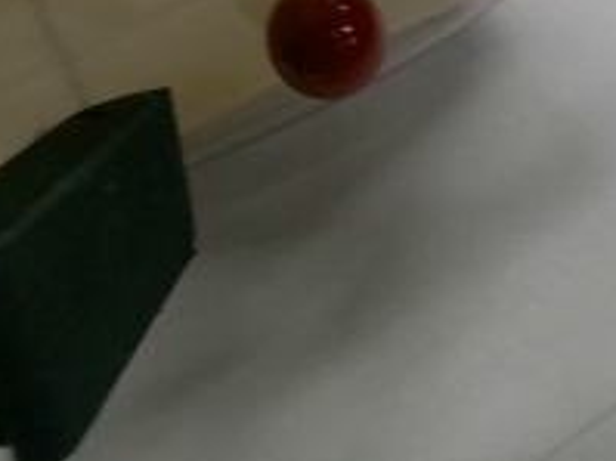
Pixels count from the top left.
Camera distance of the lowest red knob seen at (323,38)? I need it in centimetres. 9.4 centimeters.
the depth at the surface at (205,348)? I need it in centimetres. 14.0 centimeters.
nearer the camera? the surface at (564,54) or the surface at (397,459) The surface at (397,459).
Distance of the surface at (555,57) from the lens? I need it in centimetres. 15.5 centimeters.
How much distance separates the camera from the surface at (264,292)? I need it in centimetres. 14.3 centimeters.
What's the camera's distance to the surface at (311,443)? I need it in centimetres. 13.1 centimeters.
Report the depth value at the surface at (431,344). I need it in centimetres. 13.5 centimeters.
